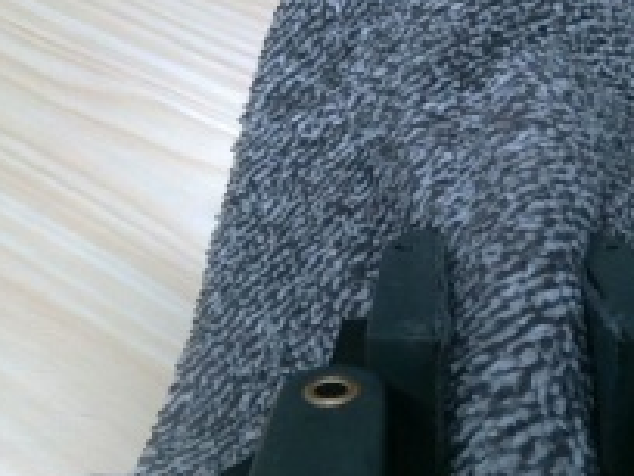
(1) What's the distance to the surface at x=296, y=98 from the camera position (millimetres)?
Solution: ~135 millimetres
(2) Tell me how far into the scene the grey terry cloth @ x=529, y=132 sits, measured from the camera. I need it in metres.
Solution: ~0.096 metres
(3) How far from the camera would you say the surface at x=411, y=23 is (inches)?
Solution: ~5.1 inches
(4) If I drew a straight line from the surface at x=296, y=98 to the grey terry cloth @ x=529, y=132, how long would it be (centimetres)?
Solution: ~5.3 centimetres
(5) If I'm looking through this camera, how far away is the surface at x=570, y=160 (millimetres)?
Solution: ~91 millimetres
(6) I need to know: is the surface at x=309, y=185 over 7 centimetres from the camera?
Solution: yes
